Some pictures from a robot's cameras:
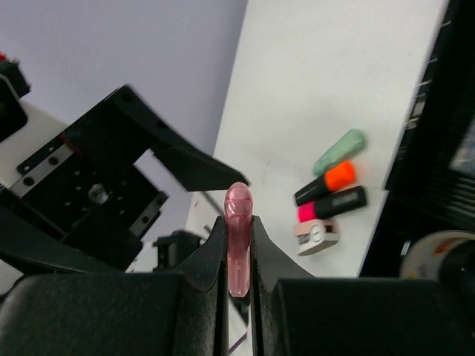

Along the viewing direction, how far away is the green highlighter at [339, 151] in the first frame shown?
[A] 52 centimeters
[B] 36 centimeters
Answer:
B
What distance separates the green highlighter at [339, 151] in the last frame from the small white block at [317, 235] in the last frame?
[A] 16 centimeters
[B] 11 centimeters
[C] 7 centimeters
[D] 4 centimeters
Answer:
B
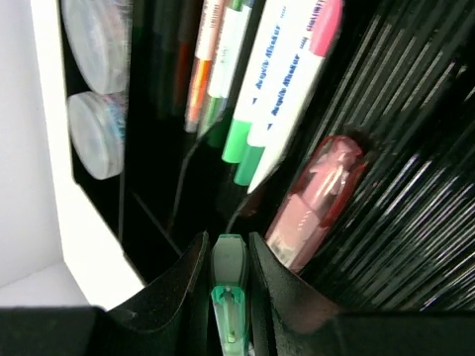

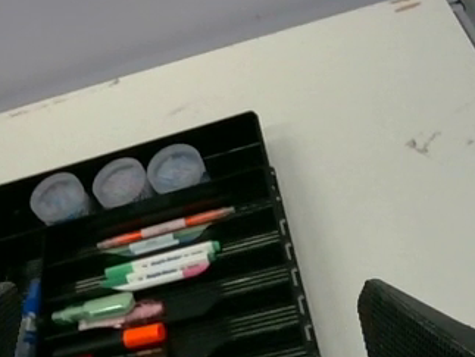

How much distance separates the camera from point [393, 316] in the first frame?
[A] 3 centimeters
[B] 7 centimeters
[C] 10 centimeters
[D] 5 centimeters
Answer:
A
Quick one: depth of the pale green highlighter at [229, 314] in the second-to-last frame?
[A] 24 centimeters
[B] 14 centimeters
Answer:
B
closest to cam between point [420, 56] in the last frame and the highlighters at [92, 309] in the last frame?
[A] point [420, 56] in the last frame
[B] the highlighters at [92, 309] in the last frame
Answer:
B
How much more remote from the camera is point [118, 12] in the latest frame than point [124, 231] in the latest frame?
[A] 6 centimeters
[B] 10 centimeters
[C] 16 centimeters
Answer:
C
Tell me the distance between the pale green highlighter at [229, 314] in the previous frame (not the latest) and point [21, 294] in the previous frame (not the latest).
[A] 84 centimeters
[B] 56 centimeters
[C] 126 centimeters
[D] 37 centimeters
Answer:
A
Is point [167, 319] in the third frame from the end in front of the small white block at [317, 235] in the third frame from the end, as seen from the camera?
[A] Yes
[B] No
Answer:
A
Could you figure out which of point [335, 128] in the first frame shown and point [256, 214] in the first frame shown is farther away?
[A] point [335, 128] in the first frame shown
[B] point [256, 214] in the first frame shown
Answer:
B
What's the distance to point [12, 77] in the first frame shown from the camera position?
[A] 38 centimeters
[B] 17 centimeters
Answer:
B
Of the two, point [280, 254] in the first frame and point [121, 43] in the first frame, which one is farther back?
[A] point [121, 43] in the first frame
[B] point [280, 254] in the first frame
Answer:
A
